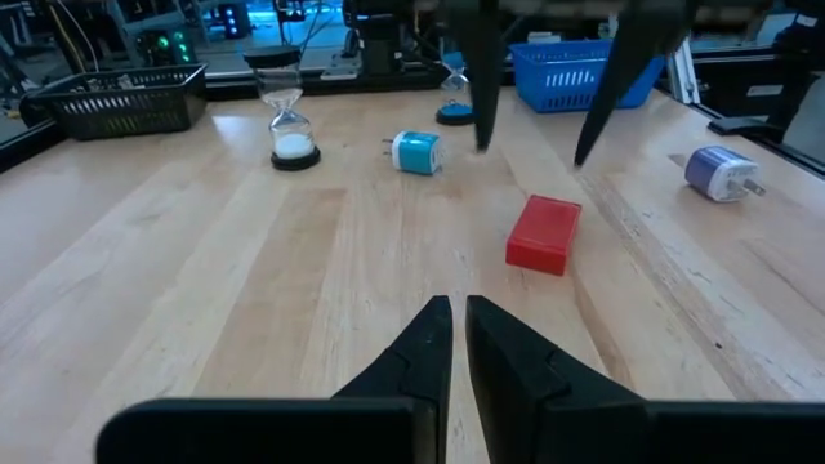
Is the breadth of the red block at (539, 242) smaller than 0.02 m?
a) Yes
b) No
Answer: b
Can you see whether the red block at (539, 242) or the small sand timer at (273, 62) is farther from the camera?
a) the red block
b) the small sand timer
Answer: b
